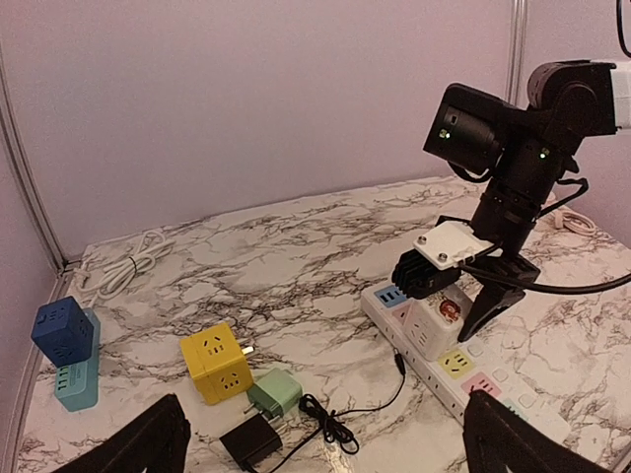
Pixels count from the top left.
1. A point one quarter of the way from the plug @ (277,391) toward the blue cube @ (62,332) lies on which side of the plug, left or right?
Left.
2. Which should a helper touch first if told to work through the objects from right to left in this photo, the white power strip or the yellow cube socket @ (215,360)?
The white power strip.
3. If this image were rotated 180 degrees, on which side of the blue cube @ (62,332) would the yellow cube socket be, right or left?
Left.
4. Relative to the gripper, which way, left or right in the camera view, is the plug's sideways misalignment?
Left.
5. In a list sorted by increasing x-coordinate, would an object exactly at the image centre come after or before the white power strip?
Before.
